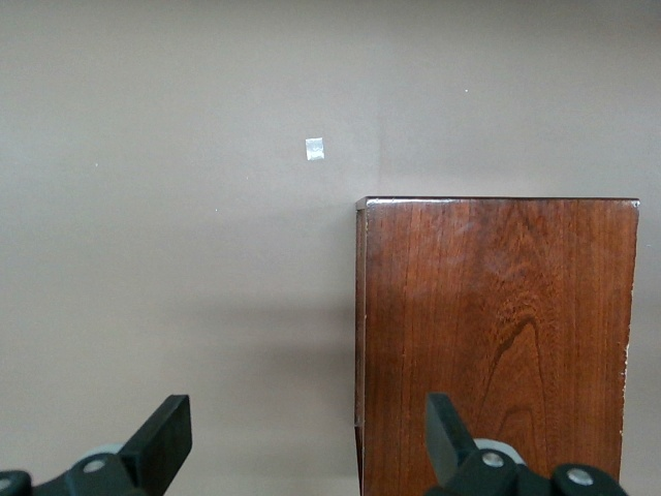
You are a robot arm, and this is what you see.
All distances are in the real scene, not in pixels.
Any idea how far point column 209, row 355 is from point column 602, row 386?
0.497 metres.
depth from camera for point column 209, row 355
0.598 metres.
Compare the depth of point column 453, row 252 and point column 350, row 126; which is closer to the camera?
Point column 453, row 252.
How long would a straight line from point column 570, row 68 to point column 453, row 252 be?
0.387 metres.
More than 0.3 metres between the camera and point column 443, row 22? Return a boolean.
True
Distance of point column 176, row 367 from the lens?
0.600 metres.
